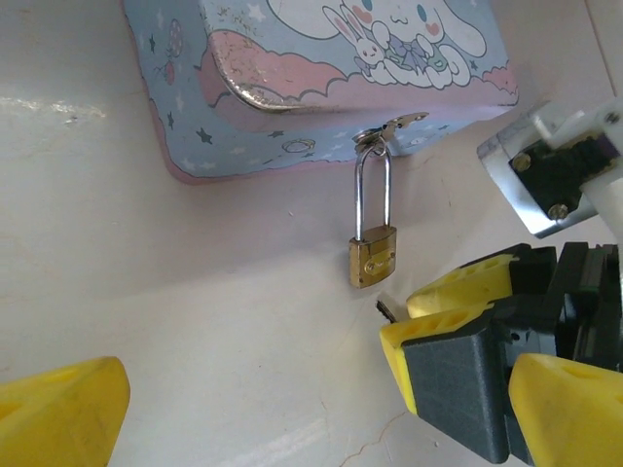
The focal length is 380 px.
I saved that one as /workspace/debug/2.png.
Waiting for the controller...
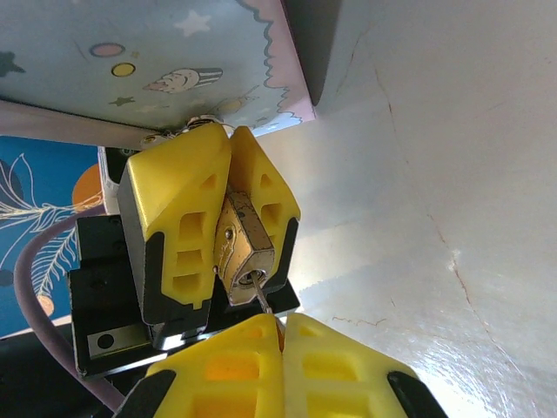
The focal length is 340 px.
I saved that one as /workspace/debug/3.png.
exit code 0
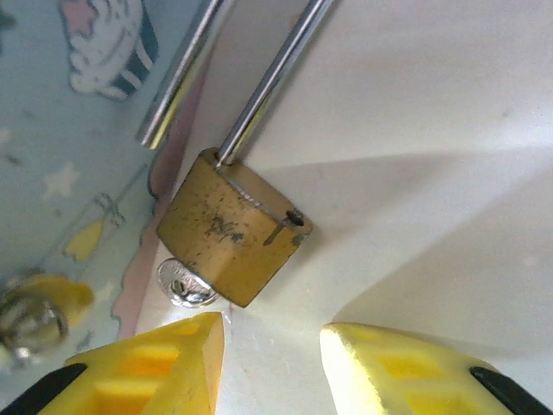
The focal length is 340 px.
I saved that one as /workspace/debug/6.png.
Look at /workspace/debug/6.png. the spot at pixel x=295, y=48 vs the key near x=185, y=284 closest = the spot at pixel x=295, y=48
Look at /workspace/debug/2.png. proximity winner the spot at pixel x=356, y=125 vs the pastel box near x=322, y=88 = the pastel box near x=322, y=88
